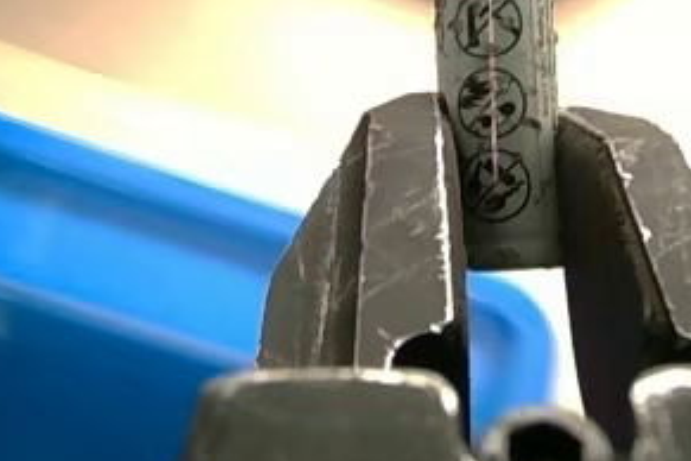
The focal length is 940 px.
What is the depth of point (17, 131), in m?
0.209
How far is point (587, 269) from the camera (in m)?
0.082
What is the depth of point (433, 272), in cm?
6.5
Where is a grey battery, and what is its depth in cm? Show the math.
Pixel: (490, 51)
Edge pixels: (439, 60), (555, 55)
Span in pixels = √((555 − 439)² + (60 − 55)²) = 116 px
Physical span ≈ 1.2 cm
Distance = focal length × physical span ÷ span in pixels = 940 × 1.2 ÷ 116 = 9.7 cm
